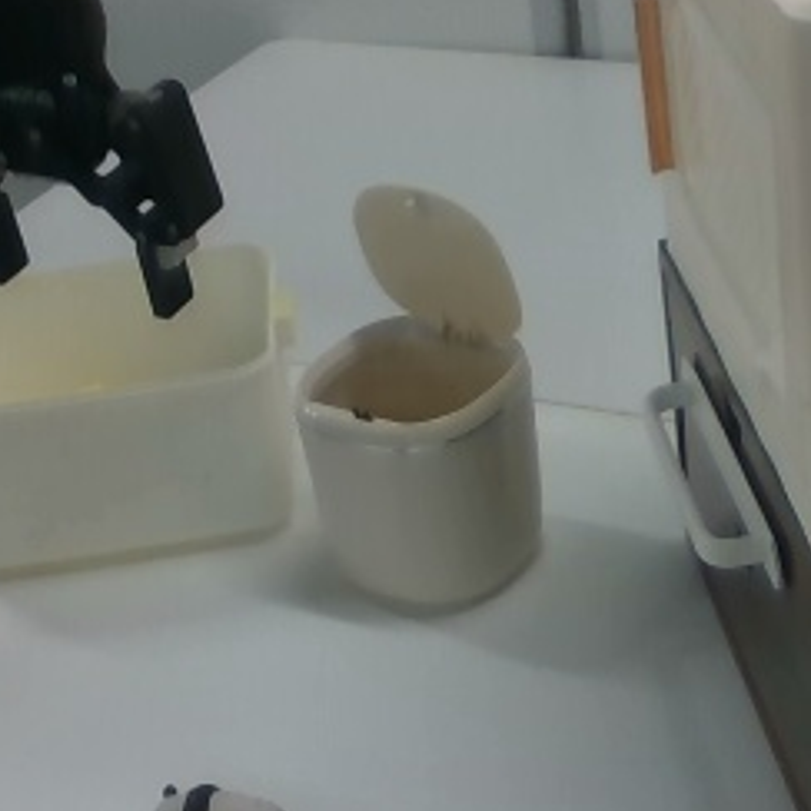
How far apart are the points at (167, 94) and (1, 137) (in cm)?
8.1
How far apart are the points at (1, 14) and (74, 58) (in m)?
0.04
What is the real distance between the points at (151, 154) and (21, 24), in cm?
6.9
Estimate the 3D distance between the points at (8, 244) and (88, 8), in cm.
14.2
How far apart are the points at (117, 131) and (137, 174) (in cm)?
1.9
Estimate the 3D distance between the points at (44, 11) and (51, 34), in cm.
1.0
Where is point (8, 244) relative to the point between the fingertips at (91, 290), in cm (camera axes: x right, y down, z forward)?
-3.9, -2.2, 1.0
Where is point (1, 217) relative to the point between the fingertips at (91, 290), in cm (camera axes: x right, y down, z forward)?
-4.0, -3.2, 0.3
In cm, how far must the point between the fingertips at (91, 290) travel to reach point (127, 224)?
6.6
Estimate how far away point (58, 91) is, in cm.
79.8
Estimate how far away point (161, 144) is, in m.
0.79
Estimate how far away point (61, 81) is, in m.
0.80
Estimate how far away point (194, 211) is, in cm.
81.7
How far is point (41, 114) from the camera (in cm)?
81.0
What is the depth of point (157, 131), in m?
0.79
